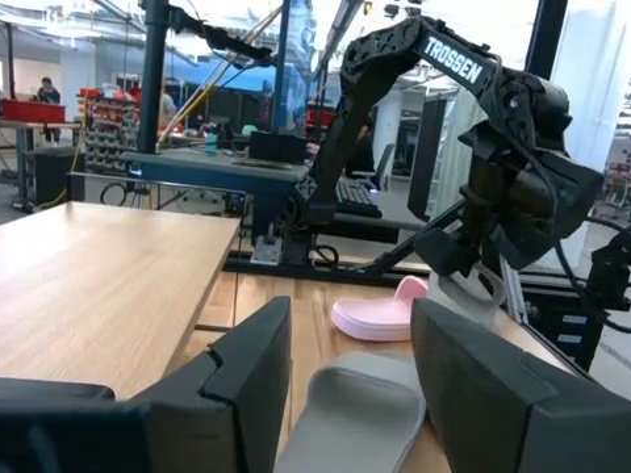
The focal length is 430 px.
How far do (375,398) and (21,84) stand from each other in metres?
4.131

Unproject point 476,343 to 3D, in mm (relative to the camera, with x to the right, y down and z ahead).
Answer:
(29, 20, 77)

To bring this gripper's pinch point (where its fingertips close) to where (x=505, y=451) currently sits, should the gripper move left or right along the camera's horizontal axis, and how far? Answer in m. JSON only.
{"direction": "right", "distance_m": 0.019}

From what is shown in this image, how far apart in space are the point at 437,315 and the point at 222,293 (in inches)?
16.79

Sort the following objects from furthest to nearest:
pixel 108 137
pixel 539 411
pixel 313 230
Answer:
pixel 108 137 → pixel 313 230 → pixel 539 411

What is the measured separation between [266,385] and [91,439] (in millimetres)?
41

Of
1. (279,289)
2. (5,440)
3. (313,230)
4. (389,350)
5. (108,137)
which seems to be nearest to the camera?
(5,440)

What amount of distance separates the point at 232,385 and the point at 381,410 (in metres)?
0.314

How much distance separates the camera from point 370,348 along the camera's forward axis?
427mm

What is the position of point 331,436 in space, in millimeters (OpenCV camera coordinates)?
(12, 147, 310)

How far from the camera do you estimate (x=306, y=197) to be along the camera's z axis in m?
0.657

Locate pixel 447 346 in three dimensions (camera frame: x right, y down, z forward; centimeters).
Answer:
(2.5, 2.1, 8.2)

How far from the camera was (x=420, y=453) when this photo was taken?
1.005ft

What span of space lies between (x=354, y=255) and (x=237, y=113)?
7.843 feet

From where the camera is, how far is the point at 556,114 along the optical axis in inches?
15.85

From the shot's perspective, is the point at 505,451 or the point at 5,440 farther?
the point at 505,451

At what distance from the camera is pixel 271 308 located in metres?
0.097

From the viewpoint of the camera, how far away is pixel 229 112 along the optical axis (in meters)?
2.829

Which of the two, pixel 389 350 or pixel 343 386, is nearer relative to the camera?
pixel 343 386

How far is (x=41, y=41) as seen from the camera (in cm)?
335.2

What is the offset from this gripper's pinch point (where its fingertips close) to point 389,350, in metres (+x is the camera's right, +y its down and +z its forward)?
(0.066, 0.096, 0.323)

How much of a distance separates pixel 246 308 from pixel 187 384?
41.4 cm

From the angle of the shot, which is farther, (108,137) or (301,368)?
(108,137)

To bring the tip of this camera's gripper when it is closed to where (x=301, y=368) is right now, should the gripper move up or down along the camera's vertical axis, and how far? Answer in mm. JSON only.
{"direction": "down", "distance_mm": 99}

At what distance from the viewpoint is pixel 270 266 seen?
0.589 m

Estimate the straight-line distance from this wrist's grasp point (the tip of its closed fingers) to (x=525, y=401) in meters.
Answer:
0.055

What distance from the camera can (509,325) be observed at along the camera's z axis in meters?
0.514
